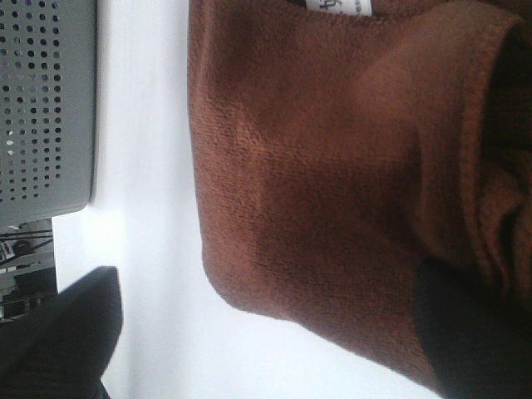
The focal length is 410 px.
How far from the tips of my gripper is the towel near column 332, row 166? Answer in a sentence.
I estimate 4.6 cm.
